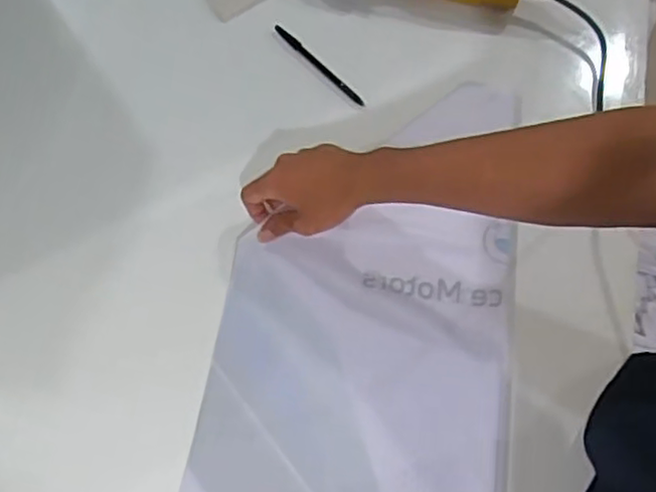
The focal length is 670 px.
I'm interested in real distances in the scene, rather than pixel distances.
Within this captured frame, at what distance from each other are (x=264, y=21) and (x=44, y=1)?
0.912 ft

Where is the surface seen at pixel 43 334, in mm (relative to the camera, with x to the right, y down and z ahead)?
(-269, 84, 637)

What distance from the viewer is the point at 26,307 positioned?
25.56 inches

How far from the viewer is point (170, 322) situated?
2.121 feet

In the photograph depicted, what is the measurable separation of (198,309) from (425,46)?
0.387 meters

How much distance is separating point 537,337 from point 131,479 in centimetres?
38.1

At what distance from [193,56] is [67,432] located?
421mm

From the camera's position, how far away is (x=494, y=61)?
2.417 feet

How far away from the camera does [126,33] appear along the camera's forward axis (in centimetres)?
78.5

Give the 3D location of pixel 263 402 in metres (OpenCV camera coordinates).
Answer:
(-0.056, 0.135, 0.583)

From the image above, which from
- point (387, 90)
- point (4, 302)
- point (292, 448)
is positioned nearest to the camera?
point (292, 448)

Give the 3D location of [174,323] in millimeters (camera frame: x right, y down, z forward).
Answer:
(-147, 74, 645)

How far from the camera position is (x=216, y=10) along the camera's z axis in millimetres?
786

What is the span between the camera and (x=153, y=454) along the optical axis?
0.606 meters

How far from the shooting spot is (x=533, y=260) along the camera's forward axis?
649 millimetres

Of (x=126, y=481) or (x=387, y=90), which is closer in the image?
(x=126, y=481)

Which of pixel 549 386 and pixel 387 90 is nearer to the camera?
pixel 549 386

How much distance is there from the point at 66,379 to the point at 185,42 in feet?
1.295

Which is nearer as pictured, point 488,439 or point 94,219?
point 488,439

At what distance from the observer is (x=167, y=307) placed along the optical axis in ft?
2.145

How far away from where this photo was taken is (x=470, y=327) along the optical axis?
614 millimetres

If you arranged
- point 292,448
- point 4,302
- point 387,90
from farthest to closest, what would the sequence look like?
point 387,90
point 4,302
point 292,448

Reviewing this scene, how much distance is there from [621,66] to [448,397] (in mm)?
675
